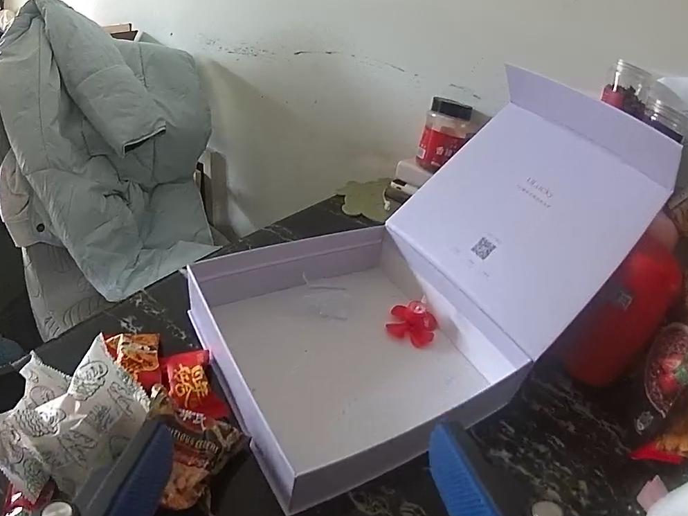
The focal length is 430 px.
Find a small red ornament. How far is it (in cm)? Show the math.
Location: (414, 322)
Edges: (390, 312), (433, 330)
Span in the image = √((433 − 390)² + (330 − 312)²) = 47 px
True span ≈ 4.6 cm
Distance = focal length × true span / span in the image = 430 × 4.6 / 47 = 42.1 cm
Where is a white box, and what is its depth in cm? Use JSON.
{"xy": [560, 184], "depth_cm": 34.9}
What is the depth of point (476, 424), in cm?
33.5
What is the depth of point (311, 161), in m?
0.80
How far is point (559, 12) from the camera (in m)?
0.38
